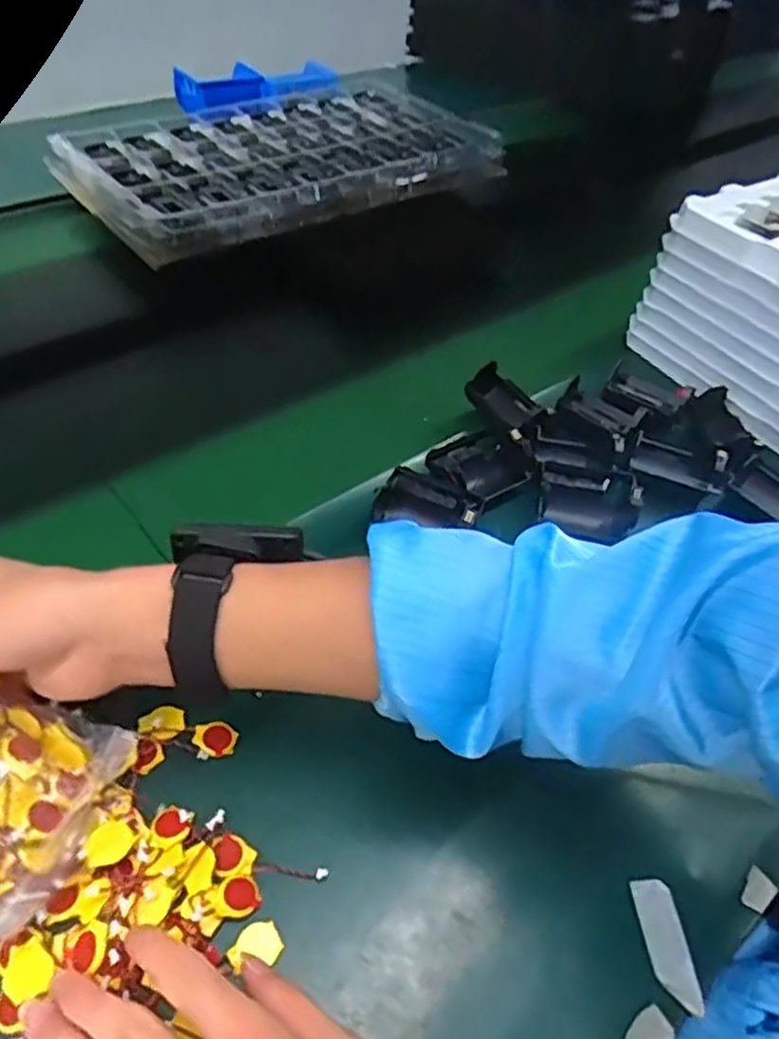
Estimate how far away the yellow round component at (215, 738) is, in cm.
40.2
